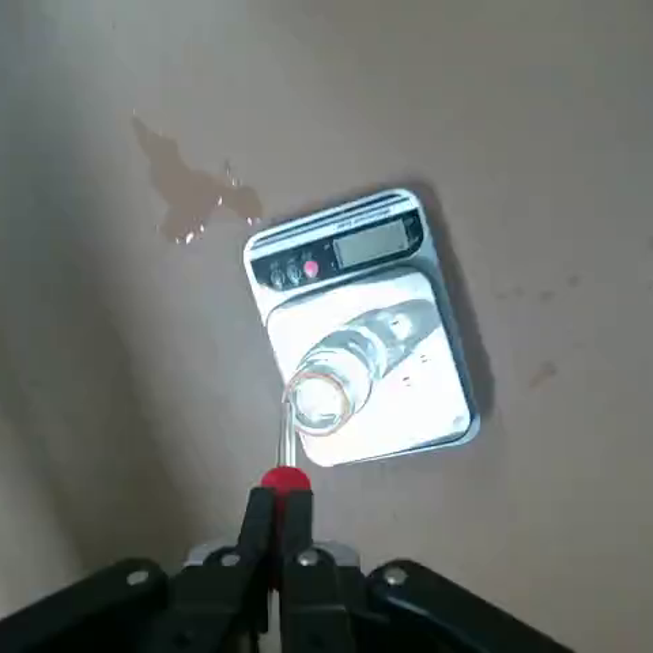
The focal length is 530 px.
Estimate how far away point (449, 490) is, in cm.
45.1
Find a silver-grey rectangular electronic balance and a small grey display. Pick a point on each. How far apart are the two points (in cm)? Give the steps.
Silver-grey rectangular electronic balance: at (441, 416), depth ≈ 40.5 cm
Small grey display: at (372, 245), depth ≈ 40.0 cm
Offset across the image ≈ 14.2 cm
Depth offset = 40.5 - 40.0 = 0.5 cm
Distance = √(offset across the image² + depth offset²) = √(14.2² + 0.5²) = 14.2 cm
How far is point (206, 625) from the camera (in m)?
0.082
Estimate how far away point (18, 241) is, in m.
0.511
